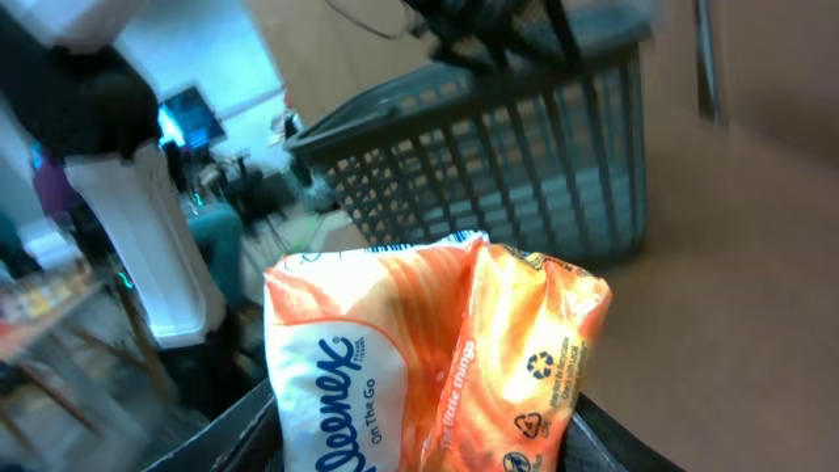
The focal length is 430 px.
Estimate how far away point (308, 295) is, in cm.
7.8
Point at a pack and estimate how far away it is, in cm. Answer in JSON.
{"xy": [420, 367], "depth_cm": 8.3}
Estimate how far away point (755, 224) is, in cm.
51.0
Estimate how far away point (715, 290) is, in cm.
44.6
